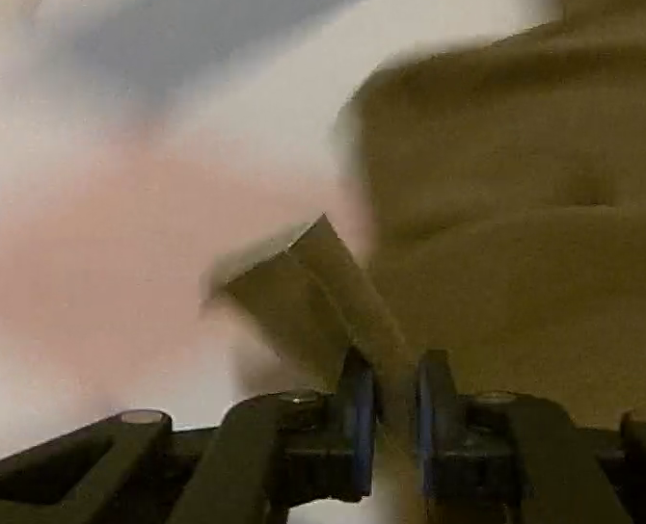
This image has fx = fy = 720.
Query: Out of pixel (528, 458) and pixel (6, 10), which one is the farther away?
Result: pixel (6, 10)
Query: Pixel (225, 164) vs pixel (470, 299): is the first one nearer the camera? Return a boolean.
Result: False
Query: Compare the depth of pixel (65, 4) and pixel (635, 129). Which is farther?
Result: pixel (65, 4)
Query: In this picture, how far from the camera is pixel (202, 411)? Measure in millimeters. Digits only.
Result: 247
